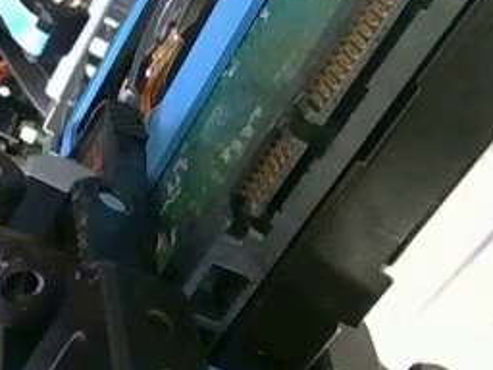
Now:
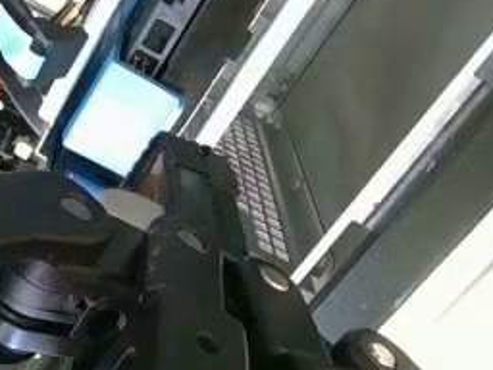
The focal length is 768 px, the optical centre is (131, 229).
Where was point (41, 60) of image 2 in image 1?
[46, 37]
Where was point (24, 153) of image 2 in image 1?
[29, 137]
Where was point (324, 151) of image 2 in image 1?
hidden
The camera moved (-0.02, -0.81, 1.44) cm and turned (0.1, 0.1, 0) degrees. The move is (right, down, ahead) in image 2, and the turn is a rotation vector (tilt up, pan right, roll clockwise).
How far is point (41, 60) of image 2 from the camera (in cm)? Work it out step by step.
Same point in image 1: (46, 37)
Lens distortion: small
Corrected for the turn = (46, 37) rotated by (-0.1, -0.1, 0) degrees = (45, 38)
Parallax in y = 38 - 60 = -22 px
Pixels from centre = 38 - 229 = -191 px
Depth = (focal length × move down - pixels from centre × move ahead) / parallax = (768 × (-0.81) - (-191) × 1.44) / (-22) = (-622.08 - (-275.04)) / (-22) = -347.04 / (-22) = 15.8 cm
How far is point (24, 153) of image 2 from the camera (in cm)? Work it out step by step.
Same point in image 1: (29, 137)
Lens distortion: small
Corrected for the turn = (29, 137) rotated by (-0.1, -0.1, 0) degrees = (28, 138)
Parallax in y = 138 - 153 = -15 px
Pixels from centre = 138 - 229 = -91 px
Depth = (focal length × move down - pixels from centre × move ahead) / parallax = (768 × (-0.81) - (-91) × 1.44) / (-15) = (-622.08 - (-131.04)) / (-15) = -491.04 / (-15) = 32.7 cm
